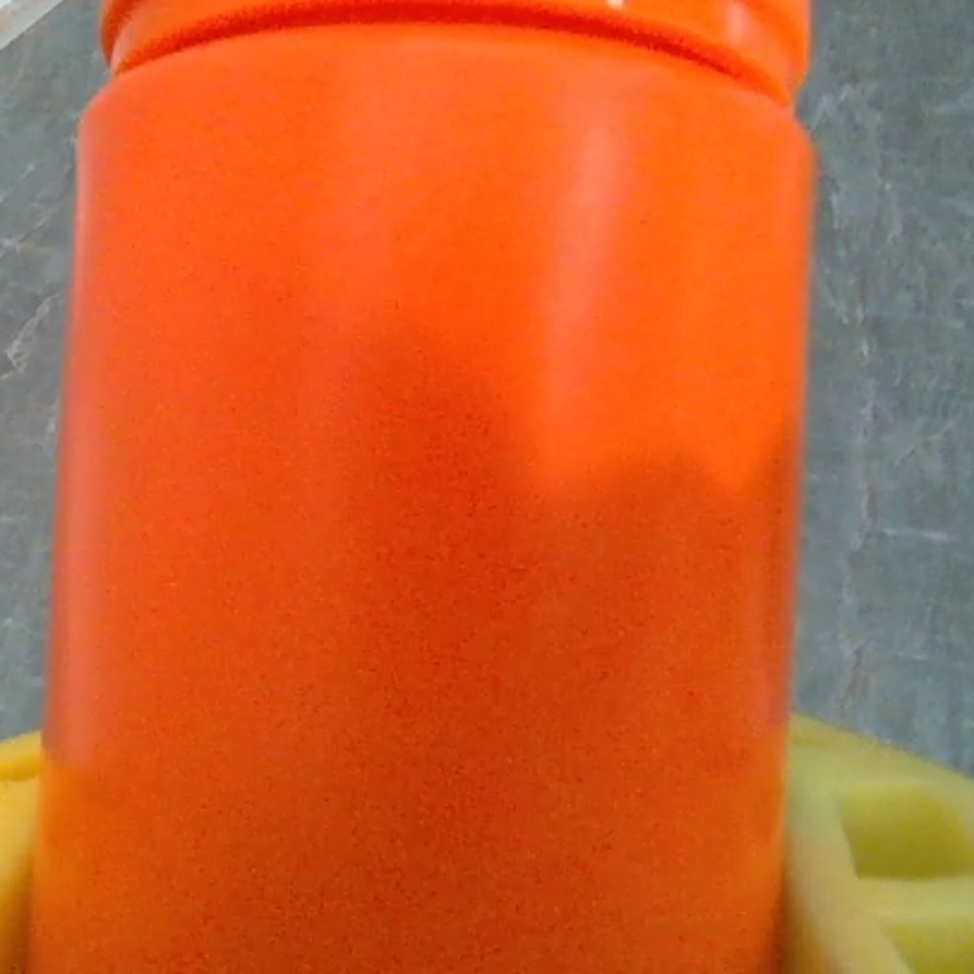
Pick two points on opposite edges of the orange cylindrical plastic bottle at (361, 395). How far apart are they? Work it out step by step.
True size ≈ 4.7 cm
Endpoints: (68, 382), (799, 415)
Apparent size = √((799 - 68)² + (415 - 382)²) = 732 px
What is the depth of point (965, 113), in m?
0.43
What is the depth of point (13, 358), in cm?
38.4
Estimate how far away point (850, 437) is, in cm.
34.0
